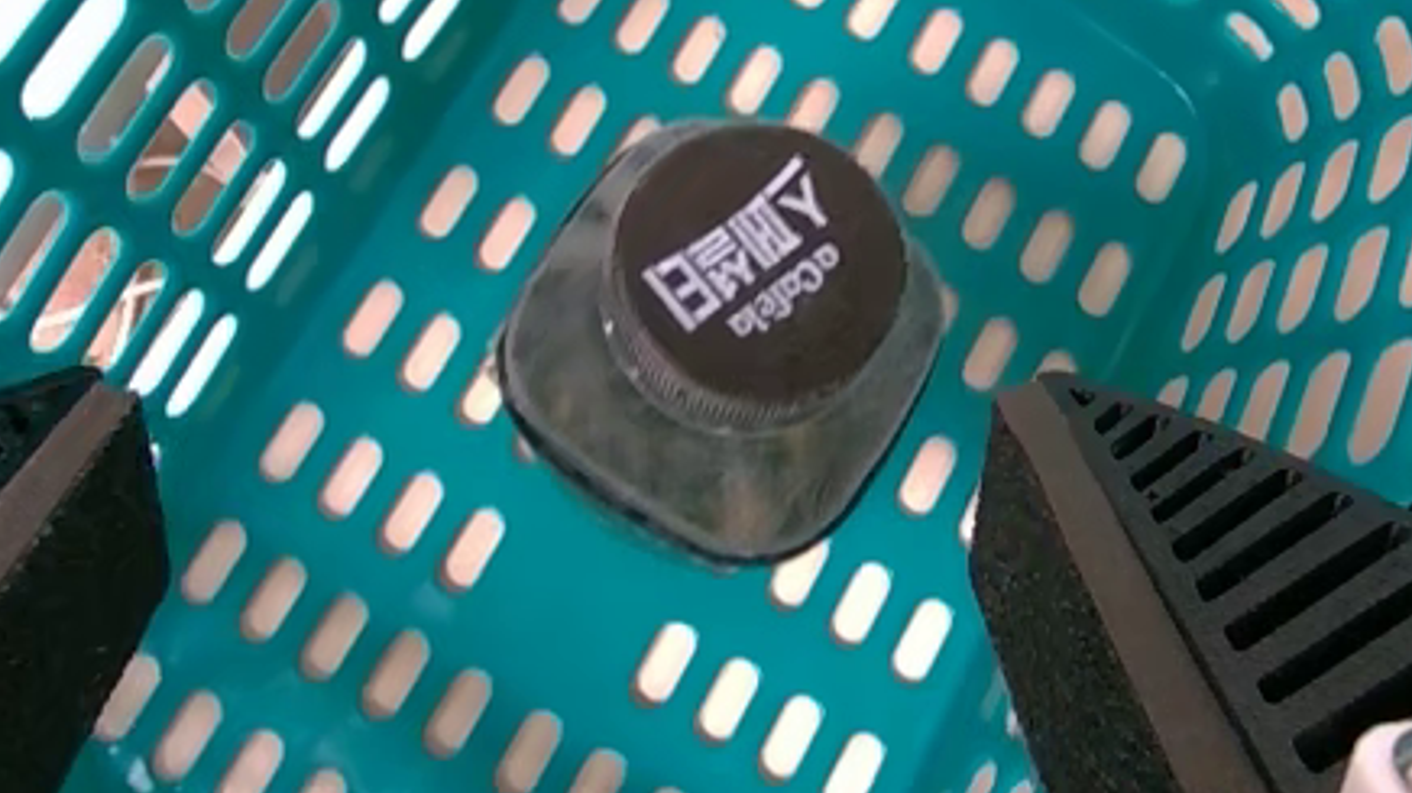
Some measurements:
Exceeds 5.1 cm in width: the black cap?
no

